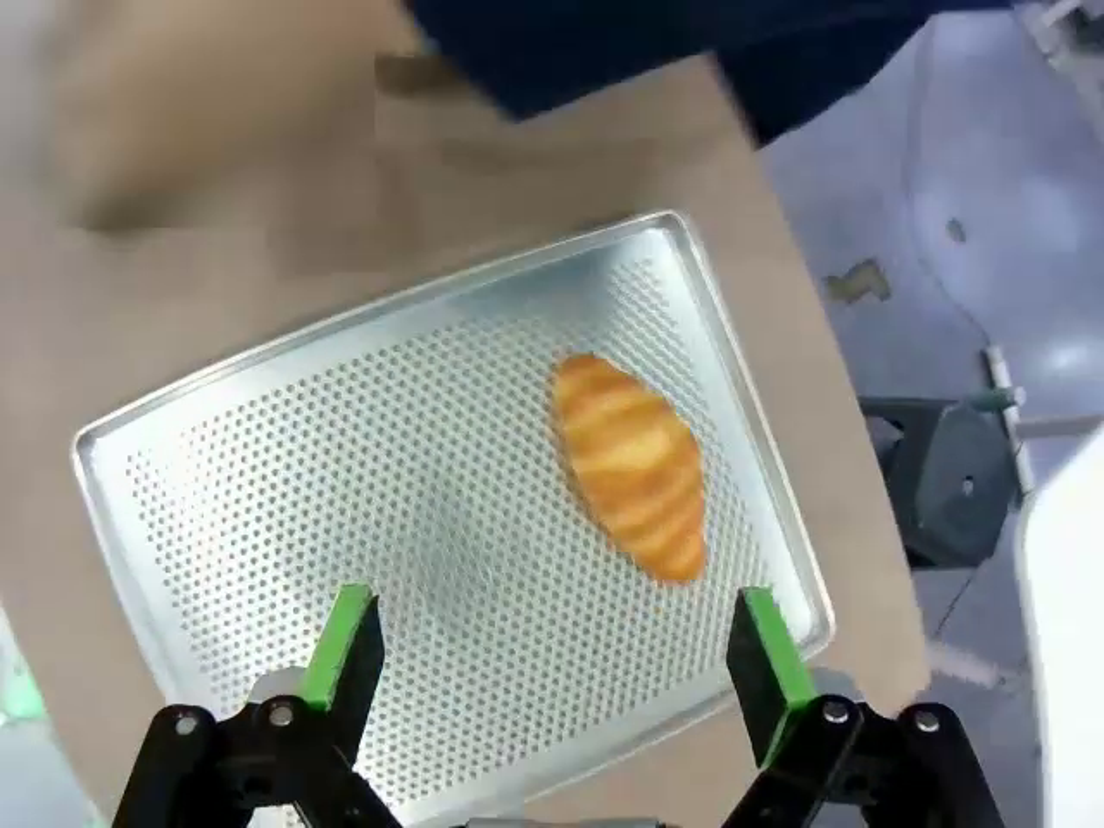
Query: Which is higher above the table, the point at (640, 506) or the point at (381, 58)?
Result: The point at (640, 506)
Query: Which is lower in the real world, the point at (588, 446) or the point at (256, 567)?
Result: The point at (256, 567)
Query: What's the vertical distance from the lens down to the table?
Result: About 35.5 centimeters
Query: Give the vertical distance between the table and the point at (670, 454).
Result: About 5.0 centimeters
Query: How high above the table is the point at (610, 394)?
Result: About 3.8 centimeters
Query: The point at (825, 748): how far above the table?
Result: About 27.9 centimeters
